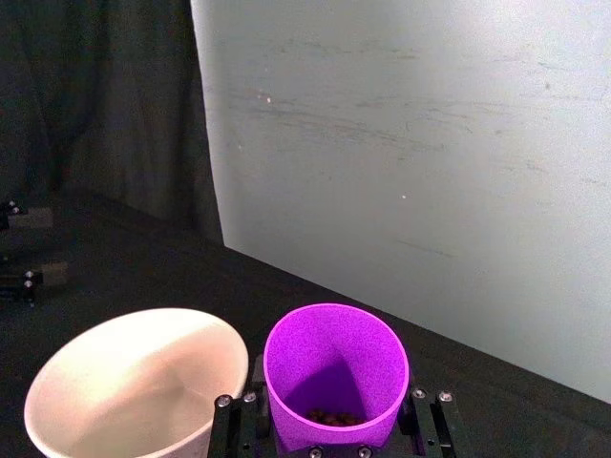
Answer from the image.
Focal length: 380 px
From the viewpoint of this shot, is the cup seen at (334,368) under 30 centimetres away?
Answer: yes
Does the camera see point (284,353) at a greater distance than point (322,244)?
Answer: no
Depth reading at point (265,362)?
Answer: 14 centimetres
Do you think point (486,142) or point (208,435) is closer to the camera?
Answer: point (208,435)
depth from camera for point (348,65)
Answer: 68 centimetres
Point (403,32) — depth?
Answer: 61 centimetres
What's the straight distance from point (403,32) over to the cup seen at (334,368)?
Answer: 61 centimetres
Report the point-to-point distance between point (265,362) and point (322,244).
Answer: 71 centimetres
